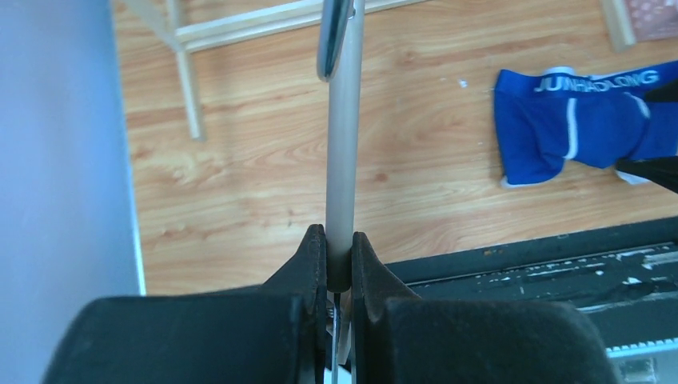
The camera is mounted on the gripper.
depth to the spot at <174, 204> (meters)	0.477
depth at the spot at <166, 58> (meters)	0.491
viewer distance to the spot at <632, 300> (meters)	0.442
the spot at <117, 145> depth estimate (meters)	0.489
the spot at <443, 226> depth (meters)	0.462
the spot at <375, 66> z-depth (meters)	0.480
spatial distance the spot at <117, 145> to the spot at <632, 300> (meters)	0.729
